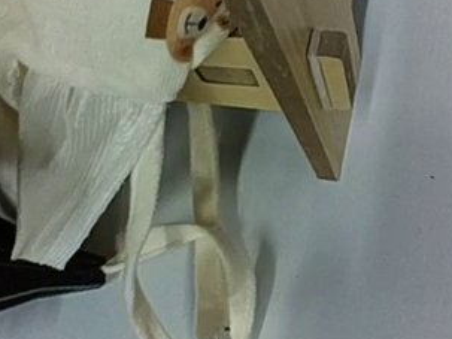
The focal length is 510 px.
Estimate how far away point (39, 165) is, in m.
0.17
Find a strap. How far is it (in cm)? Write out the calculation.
Pixel: (224, 281)
Edge pixels: (124, 291), (248, 258)
Span in pixels = sqrt((248 - 124)**2 + (291 - 258)**2) = 128 px
Actual span ~ 5.9 cm
Depth = focal length * actual span / span in pixels = 510 * 5.9 / 128 = 23.5 cm
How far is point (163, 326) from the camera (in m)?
0.23
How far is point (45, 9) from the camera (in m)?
0.14
